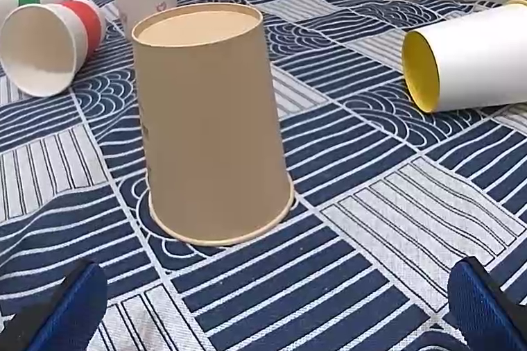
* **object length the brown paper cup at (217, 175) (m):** 0.10
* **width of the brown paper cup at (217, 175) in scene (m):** 0.05
